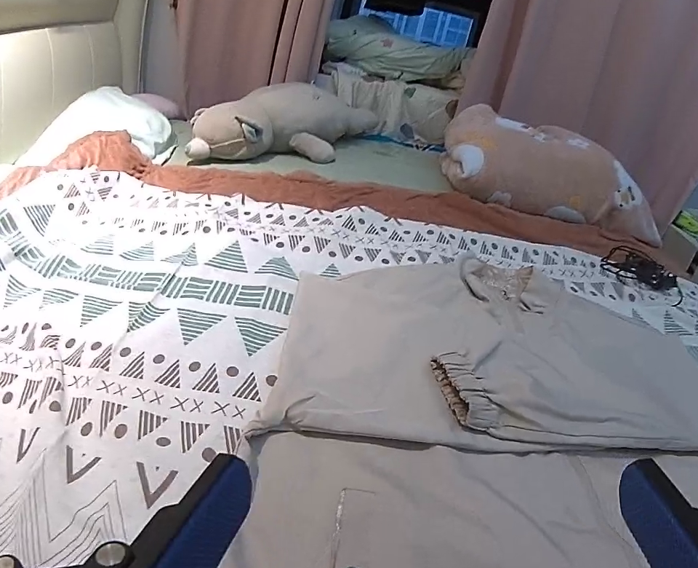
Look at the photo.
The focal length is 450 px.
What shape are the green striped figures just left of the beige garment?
triangles

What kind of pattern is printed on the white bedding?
geometric shapes, including striped triangles

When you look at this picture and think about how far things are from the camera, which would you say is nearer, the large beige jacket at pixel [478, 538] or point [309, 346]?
The large beige jacket at pixel [478, 538].

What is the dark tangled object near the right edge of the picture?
a bundle of black cable

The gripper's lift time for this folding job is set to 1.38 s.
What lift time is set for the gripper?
1.38 s

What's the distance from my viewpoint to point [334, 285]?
65.8 cm.

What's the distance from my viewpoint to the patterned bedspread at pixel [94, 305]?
56.2 cm.

